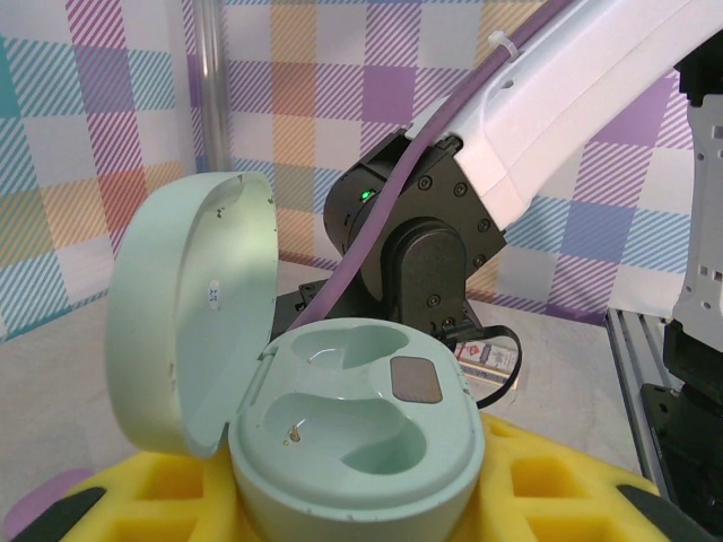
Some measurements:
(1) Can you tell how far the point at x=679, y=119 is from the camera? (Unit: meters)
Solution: 0.591 meters.
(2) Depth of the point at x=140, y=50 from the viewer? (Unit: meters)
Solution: 0.684 meters.
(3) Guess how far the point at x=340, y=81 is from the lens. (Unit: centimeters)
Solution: 74.7 centimeters.
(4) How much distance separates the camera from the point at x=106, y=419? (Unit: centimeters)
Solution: 43.1 centimeters.
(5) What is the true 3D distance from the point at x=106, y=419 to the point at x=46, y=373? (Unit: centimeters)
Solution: 12.2 centimeters.
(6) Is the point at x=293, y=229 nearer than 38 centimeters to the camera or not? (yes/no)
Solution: No.
